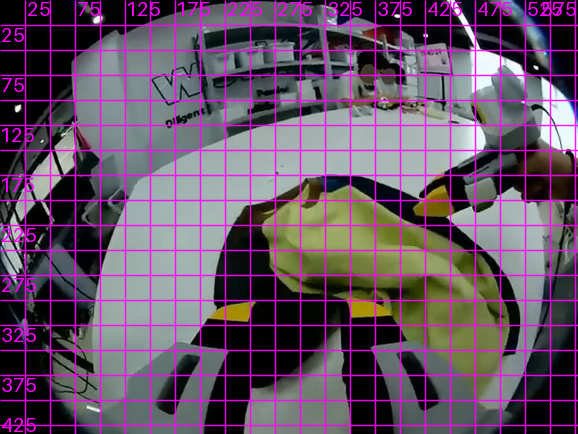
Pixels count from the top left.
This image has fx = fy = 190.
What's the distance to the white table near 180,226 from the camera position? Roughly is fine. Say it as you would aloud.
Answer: thirty-three centimetres
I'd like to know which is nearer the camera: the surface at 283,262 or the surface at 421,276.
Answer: the surface at 421,276
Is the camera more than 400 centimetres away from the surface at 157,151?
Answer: no
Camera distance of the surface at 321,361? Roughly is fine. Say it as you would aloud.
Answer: thirteen centimetres
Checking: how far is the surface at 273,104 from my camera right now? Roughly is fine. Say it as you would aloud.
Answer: one hundred ninety-four centimetres
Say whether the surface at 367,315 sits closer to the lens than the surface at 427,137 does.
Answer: yes
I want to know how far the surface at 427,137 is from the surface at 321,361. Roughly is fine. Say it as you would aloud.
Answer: seventy-six centimetres
